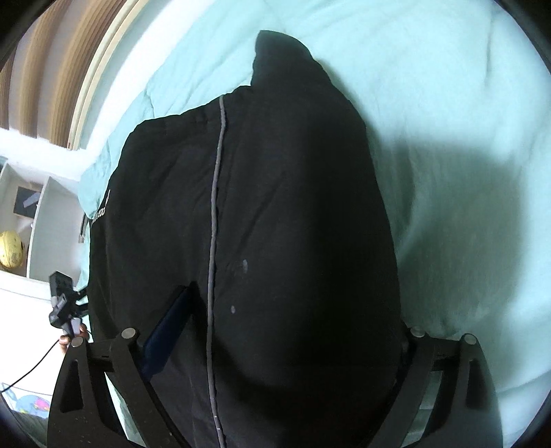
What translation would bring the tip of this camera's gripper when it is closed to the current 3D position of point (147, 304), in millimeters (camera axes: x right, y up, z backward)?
(-87, -14, 11)

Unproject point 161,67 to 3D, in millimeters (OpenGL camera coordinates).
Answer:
(-261, 374, -328)

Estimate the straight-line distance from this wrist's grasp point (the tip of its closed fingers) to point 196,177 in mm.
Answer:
89

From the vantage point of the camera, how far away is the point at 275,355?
6.8 centimetres

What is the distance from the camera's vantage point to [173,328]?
8.6cm

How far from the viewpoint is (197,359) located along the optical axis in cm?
9.3

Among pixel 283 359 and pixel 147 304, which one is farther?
pixel 147 304

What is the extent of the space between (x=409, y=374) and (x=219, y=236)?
0.103m

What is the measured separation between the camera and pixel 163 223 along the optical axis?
0.136m

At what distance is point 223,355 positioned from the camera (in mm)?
83

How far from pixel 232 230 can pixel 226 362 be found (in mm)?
63

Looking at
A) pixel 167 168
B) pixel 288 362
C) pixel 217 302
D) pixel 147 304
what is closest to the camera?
pixel 288 362

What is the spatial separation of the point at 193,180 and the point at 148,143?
0.076 meters

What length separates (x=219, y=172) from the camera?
0.120 meters

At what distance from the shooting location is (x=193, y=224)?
12.2 cm

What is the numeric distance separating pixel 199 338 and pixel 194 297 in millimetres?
23

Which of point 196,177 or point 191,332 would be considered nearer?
point 191,332

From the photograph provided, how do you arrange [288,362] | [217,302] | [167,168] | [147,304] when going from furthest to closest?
[167,168] → [147,304] → [217,302] → [288,362]

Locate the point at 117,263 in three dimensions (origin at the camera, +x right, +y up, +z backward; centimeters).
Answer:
(-12.4, -2.7, -13.2)

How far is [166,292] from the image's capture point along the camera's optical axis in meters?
0.119

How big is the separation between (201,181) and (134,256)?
0.077 metres

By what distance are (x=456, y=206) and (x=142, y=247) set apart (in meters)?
0.201

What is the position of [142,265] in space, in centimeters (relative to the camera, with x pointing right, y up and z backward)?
(-9.5, -2.6, -12.9)

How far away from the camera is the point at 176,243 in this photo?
0.126 m
